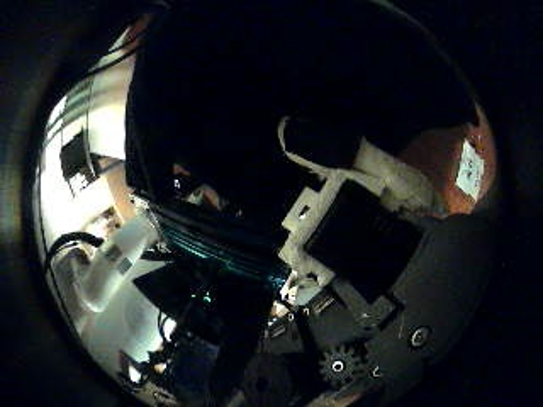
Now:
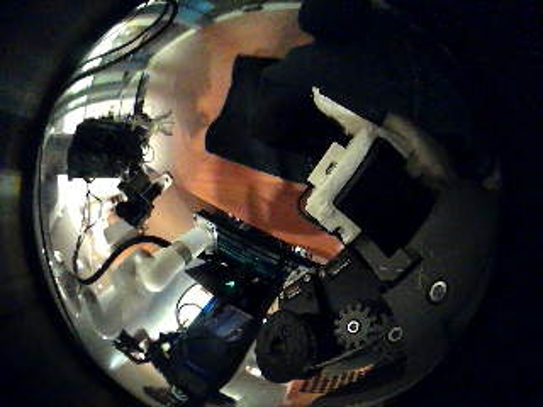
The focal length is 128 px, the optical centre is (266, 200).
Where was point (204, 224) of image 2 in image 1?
[142, 208]
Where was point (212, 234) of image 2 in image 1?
[154, 222]
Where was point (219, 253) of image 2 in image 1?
[176, 249]
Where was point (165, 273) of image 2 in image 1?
[98, 287]
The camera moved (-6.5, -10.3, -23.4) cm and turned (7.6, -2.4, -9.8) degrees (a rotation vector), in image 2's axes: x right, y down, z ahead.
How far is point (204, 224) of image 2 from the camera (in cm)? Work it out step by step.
In image 1: (142, 208)
Lens distortion: too large to triangulate
Depth ≈ 49.1 cm
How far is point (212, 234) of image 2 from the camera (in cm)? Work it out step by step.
In image 1: (154, 222)
Lens distortion: too large to triangulate
Depth ≈ 49.0 cm
